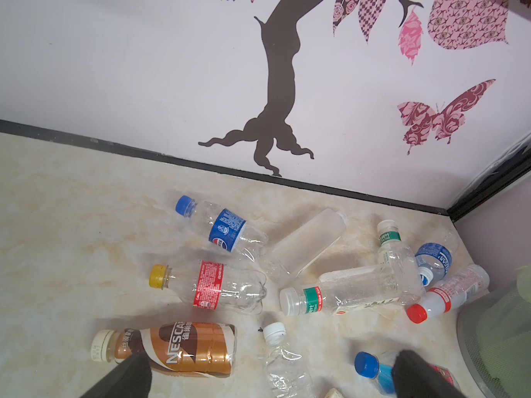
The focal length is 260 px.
Vertical direction in the photo, the yellow-capped bottle at (212,285) to the blue-capped bottle at (370,367): down.
In the image, the sideways direction away from the blue-capped bottle at (370,367) for the gripper is left.
Looking at the yellow-capped bottle at (212,285), you'd find the gripper off to the right in this shot.
